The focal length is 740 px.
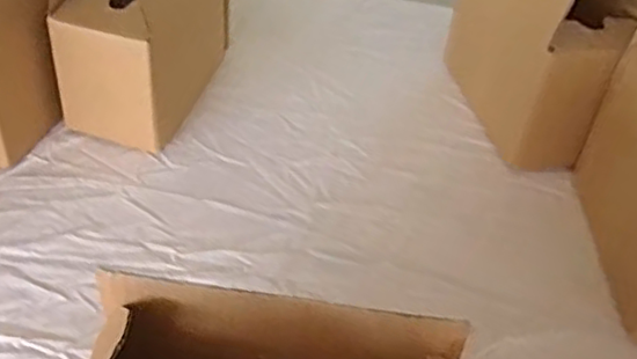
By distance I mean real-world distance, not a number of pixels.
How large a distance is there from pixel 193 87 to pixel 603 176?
0.361 m

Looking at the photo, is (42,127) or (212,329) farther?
(42,127)

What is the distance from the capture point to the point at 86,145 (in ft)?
2.133

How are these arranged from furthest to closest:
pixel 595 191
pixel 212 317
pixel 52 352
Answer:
pixel 595 191 > pixel 52 352 > pixel 212 317

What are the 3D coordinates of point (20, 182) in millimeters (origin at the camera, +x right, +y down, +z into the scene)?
(-256, 2, 604)

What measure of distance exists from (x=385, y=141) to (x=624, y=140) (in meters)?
0.194

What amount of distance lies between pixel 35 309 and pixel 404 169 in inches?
13.21

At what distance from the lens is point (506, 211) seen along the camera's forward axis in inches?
24.70

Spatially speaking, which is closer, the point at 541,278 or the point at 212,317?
the point at 212,317

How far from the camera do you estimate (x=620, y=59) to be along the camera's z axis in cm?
59.8

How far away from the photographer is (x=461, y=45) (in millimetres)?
739

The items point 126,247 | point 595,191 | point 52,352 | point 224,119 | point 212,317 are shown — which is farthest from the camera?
point 224,119

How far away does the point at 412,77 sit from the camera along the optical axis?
30.01 inches

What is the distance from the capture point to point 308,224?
0.595 m

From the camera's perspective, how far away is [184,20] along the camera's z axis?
0.659 m

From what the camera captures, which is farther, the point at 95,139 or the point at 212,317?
the point at 95,139

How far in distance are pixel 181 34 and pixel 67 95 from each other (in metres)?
0.116

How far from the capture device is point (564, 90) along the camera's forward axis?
2.018 ft

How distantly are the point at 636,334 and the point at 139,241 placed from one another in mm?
357

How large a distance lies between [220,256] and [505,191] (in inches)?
9.69

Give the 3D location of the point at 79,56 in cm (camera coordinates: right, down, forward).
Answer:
(-20.5, -10.6, 61.3)

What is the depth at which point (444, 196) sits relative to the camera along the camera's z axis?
0.640 meters

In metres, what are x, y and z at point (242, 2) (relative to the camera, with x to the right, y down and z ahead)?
(-0.093, -0.207, 0.881)
